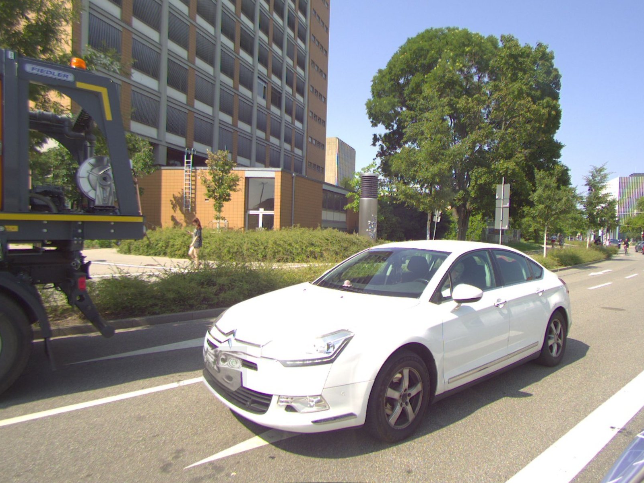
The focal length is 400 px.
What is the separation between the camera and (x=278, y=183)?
25.3 meters

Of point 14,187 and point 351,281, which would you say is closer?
point 351,281

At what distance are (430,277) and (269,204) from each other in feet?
87.1

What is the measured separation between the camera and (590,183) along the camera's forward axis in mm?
29744

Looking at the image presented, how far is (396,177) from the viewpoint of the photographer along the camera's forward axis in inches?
514

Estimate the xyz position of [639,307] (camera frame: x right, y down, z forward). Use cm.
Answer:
(705, 141, 877)

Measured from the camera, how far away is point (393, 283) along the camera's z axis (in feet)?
17.1

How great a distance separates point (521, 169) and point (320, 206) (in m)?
14.9

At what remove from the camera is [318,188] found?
3017cm

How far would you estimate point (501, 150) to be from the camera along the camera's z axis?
2996 cm

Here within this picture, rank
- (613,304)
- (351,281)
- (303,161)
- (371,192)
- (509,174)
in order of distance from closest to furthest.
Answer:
(351,281), (613,304), (371,192), (509,174), (303,161)

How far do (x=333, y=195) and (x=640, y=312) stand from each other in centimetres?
2656

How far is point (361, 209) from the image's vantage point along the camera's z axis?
2039 cm

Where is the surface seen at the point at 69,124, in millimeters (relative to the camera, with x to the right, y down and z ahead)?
(-3357, -1500, 5364)

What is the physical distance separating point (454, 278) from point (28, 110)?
18.2ft

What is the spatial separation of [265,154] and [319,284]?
44.5m

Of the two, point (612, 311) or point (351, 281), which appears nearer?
point (351, 281)

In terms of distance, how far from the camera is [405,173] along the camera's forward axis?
44.2 feet

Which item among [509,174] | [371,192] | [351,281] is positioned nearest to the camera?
[351,281]

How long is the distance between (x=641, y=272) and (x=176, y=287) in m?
20.7

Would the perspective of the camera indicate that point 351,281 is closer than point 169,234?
Yes

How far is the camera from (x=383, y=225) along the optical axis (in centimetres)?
3999

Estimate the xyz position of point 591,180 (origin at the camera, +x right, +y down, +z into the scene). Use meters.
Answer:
(20.20, -4.42, 29.53)
